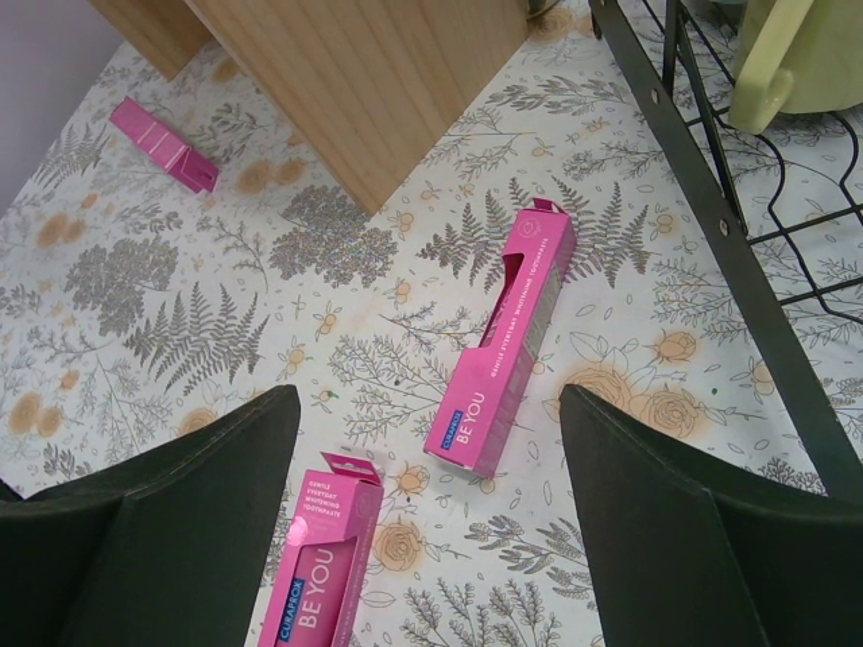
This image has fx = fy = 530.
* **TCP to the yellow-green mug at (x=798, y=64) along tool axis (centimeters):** 19.1
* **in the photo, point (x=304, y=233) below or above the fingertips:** above
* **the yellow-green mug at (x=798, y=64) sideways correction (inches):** right 7.3
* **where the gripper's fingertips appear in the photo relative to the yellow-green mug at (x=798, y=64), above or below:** below
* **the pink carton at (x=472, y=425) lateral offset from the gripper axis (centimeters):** right 2.3
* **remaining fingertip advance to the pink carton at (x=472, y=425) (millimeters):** 63
